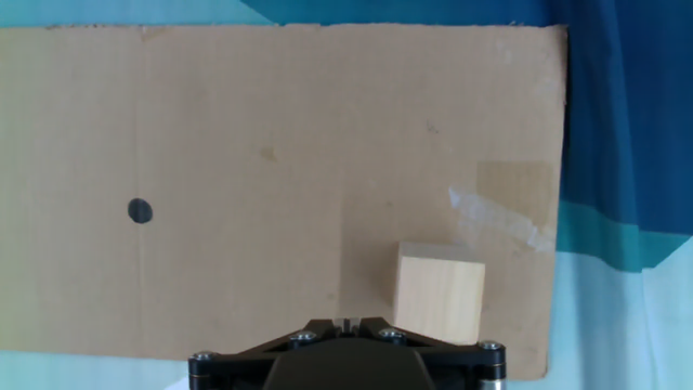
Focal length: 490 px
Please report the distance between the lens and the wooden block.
353 millimetres.

